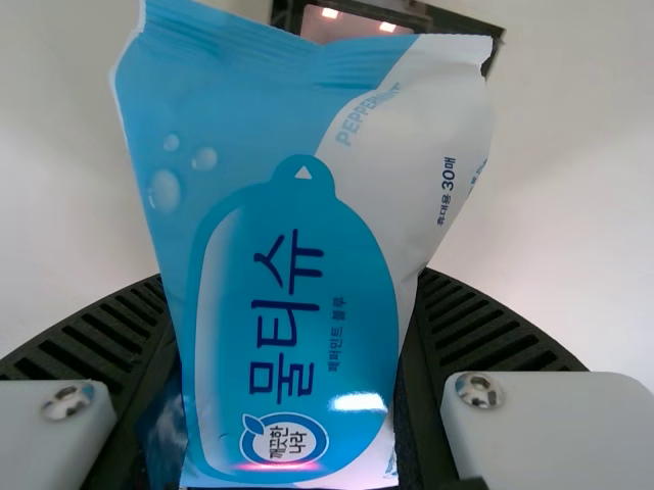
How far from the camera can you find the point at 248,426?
0.285 feet

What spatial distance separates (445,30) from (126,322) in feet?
0.39

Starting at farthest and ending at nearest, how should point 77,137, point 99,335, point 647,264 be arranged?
point 647,264 > point 77,137 > point 99,335

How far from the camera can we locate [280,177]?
0.260ft

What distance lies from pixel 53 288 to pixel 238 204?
0.12 m

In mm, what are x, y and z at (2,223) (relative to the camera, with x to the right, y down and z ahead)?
(-116, -6, 141)

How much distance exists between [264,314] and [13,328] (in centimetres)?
15.0

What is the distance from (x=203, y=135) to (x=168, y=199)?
1.5 cm

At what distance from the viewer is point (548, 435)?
5.8cm

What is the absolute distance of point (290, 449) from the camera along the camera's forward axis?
90 mm

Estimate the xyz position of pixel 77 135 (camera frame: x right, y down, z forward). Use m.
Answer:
(-0.080, -0.033, 0.126)

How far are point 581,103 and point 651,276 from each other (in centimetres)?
10.2

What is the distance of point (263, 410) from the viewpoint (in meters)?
0.09

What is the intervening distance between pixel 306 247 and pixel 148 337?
0.04 meters

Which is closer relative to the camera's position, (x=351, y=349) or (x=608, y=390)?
(x=608, y=390)

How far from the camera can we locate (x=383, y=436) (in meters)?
0.09

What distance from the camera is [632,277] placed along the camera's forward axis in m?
0.18

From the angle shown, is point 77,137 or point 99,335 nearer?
point 99,335

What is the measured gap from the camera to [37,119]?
0.403 ft

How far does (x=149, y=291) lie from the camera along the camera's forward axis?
103 millimetres

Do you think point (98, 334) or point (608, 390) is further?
point (98, 334)

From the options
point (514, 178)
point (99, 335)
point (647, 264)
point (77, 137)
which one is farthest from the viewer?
point (647, 264)

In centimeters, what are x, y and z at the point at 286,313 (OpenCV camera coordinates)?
(-0.8, 1.6, 8.3)
